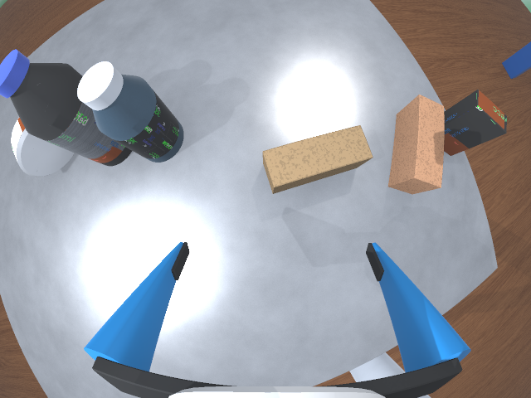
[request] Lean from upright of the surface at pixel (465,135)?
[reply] 0°
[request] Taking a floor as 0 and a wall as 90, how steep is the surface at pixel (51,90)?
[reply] 61°
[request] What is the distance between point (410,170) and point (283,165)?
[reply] 0.11 m
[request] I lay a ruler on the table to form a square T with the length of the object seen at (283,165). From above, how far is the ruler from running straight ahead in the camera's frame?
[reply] 17°
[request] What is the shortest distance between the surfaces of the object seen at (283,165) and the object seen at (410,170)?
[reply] 0.04 m
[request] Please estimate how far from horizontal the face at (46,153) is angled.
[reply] 90°
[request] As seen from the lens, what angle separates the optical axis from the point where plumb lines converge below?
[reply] 6°
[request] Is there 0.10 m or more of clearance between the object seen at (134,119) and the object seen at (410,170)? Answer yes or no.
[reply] yes
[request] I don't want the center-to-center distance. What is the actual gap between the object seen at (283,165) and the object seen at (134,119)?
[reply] 0.08 m
